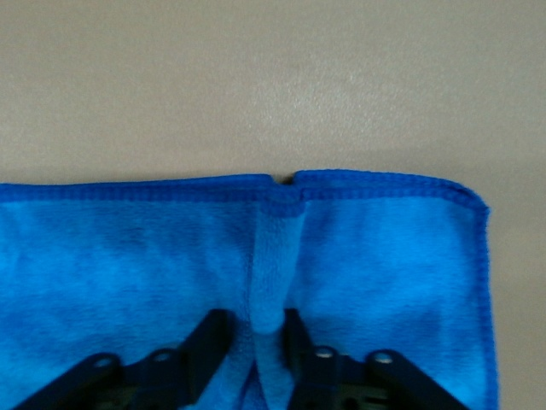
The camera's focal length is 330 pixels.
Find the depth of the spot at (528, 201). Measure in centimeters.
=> about 14.2 centimeters
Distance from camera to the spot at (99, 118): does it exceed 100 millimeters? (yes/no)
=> yes
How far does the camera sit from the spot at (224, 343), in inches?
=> about 5.7 inches
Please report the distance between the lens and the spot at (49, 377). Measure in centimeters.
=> about 14.2 centimeters
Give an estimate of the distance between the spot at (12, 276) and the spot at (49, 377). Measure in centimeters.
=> about 4.7 centimeters
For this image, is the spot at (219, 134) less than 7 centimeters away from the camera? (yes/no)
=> no
